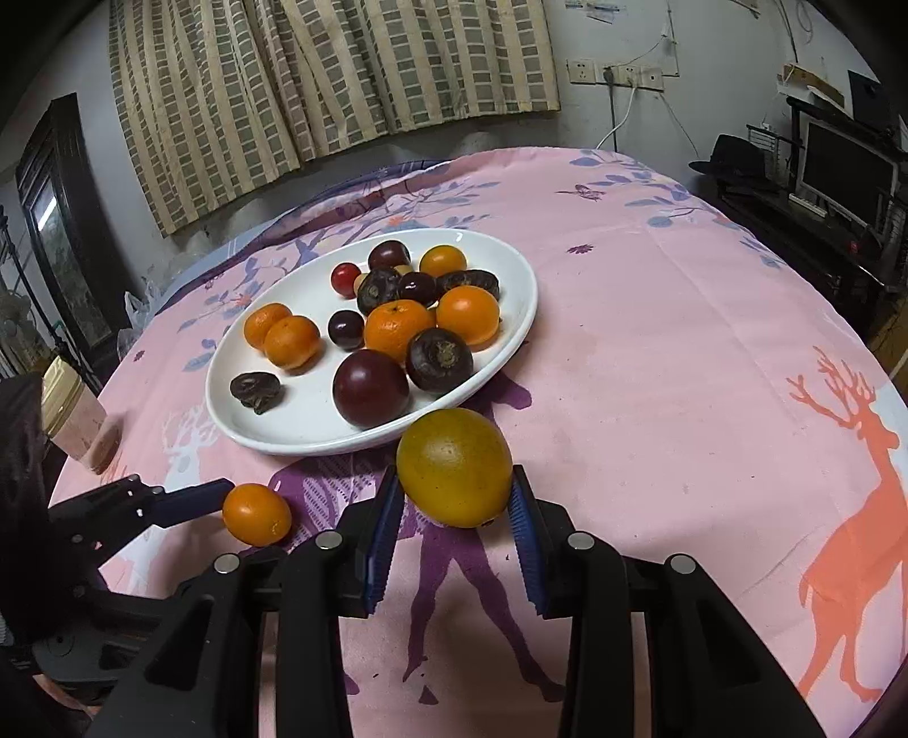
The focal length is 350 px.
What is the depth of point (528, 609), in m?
0.12
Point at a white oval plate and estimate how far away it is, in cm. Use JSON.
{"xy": [307, 424], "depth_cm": 20.2}
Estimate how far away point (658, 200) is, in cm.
33.6
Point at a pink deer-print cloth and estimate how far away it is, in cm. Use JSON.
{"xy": [682, 395], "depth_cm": 16.4}
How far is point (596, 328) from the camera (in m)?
0.21
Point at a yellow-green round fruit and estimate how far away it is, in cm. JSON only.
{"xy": [455, 465], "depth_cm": 9.8}
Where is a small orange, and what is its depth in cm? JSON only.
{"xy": [468, 311], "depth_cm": 20.0}
